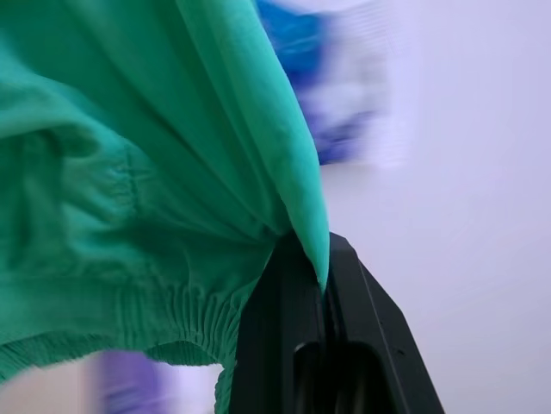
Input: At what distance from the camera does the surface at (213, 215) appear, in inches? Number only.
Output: 3.8
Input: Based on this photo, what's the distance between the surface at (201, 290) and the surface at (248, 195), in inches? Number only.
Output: 1.3
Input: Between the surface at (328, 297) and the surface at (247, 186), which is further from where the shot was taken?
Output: surface at (247, 186)
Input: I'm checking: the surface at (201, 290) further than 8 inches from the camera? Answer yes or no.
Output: No
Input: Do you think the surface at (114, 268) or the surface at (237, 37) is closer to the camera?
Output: surface at (237, 37)
